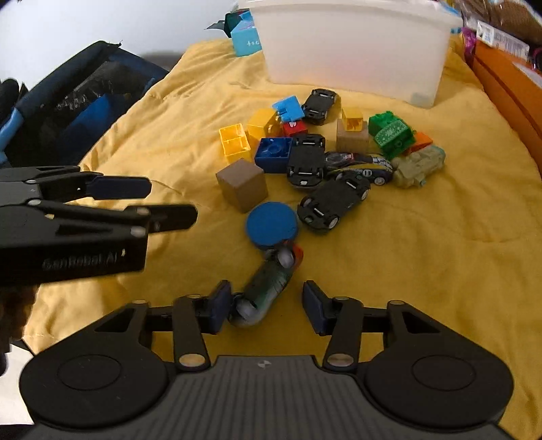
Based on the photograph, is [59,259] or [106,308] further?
[106,308]

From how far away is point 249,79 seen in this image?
0.349m

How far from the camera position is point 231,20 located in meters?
0.494

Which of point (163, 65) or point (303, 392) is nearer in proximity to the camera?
point (303, 392)

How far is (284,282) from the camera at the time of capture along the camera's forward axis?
146 mm

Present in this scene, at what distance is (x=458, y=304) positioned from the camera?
0.435 ft

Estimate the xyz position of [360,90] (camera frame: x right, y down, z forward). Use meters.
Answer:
(0.124, -0.186, 0.290)

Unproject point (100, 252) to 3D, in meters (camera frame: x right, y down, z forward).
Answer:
(-0.067, 0.010, 0.084)

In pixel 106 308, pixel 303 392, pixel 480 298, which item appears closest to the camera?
pixel 303 392

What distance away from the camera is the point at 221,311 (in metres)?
0.107

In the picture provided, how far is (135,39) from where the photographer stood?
2.432ft

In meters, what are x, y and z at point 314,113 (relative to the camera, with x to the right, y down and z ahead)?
(0.051, -0.128, 0.259)

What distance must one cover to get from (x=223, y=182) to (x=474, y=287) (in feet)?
0.707

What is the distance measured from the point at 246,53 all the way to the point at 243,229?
0.431 meters

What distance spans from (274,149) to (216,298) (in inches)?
6.67

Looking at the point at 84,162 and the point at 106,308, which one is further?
the point at 84,162

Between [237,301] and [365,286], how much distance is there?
0.086 meters

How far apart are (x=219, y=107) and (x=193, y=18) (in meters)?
0.725

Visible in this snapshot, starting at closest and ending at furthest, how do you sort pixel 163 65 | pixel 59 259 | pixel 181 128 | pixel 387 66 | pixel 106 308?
pixel 59 259
pixel 106 308
pixel 387 66
pixel 181 128
pixel 163 65

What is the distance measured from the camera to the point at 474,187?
0.178m

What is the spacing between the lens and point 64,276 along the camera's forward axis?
0.070 metres

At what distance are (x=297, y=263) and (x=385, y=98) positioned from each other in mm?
262

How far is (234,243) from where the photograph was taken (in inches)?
7.73
